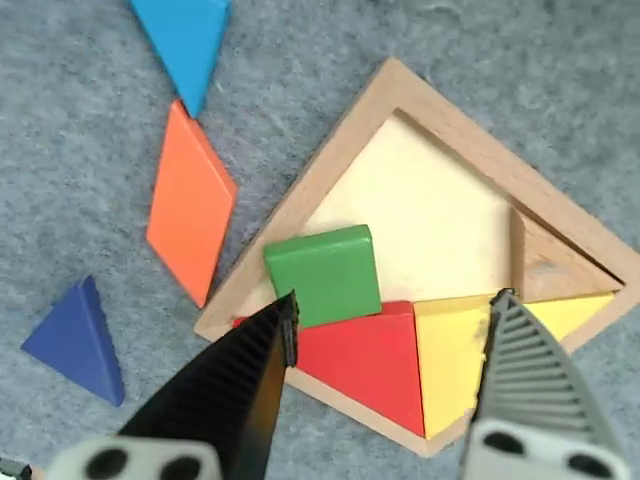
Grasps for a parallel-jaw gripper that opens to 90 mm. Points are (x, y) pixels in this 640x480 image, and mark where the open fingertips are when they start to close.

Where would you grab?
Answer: [[7, 335], [137, 342]]

